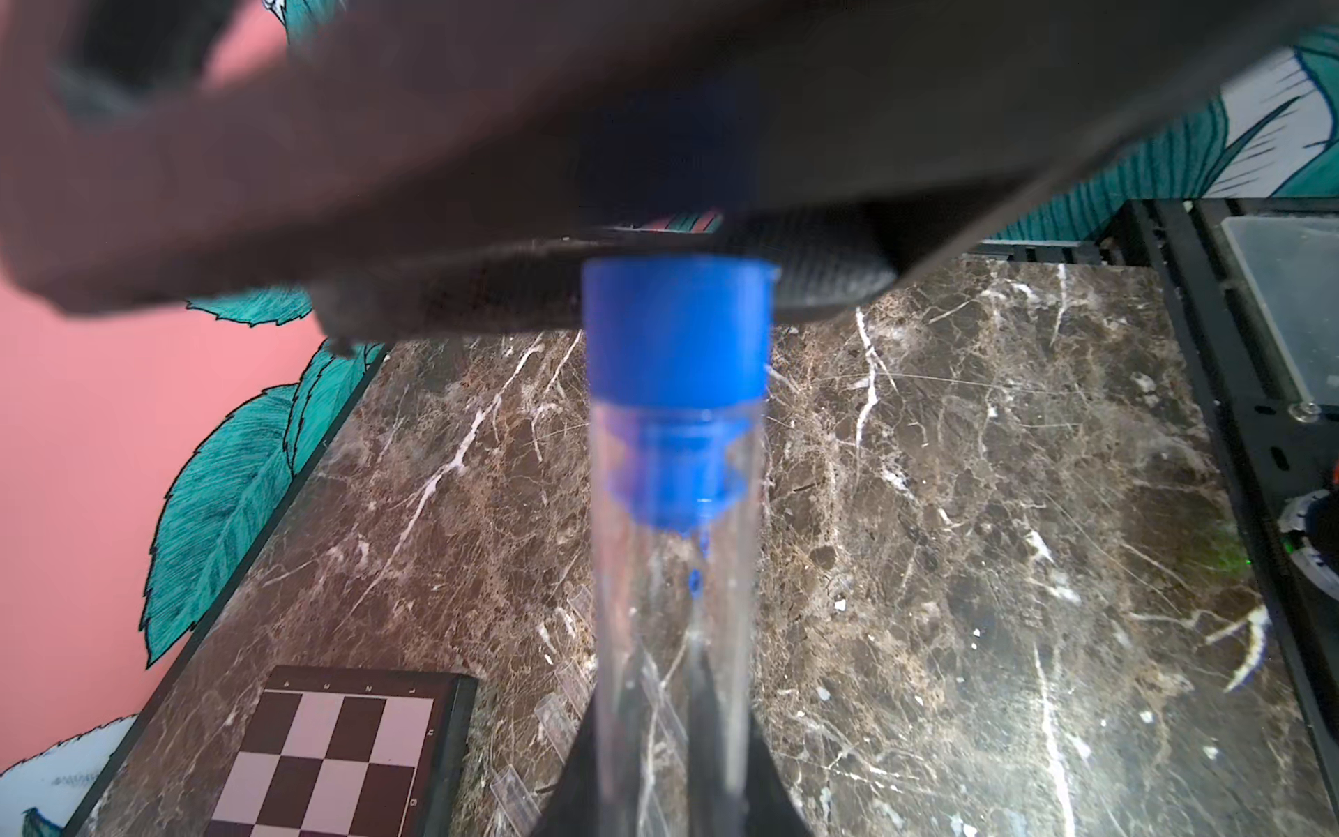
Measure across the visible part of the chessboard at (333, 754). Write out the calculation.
Actual size ≈ 14.7 cm
Edge pixels: (238, 751), (462, 760)
Size in pixels = √((462 - 238)² + (760 - 751)²) = 224 px
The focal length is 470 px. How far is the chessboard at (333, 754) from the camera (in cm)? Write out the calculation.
Depth = focal length · actual size / size in pixels = 470 · 14.7 / 224 = 30.8 cm
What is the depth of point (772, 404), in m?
0.40
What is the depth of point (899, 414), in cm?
37.5
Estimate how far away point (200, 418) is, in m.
0.40
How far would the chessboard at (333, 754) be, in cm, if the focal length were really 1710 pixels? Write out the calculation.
Depth = focal length · actual size / size in pixels = 1710 · 14.7 / 224 = 112.2 cm
